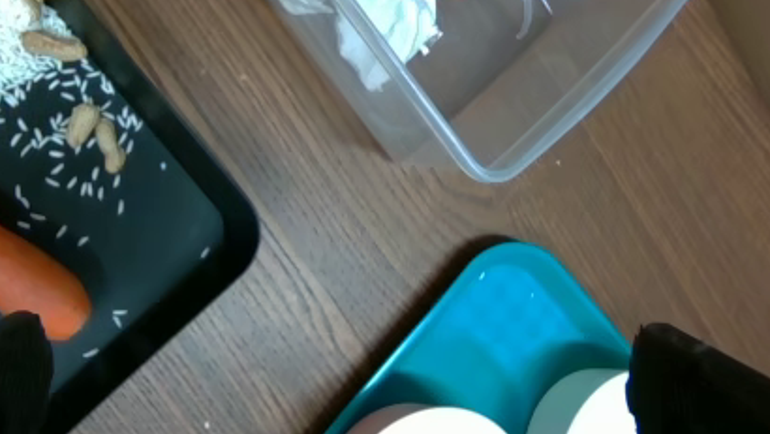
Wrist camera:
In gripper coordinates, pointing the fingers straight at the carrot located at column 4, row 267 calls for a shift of 146 mm to the left and 97 mm down.
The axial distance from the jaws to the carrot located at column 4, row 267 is 139 mm.
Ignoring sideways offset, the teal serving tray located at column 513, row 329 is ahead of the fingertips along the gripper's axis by 221 mm.
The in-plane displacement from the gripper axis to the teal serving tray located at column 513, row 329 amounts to 109 mm to the right and 210 mm down.
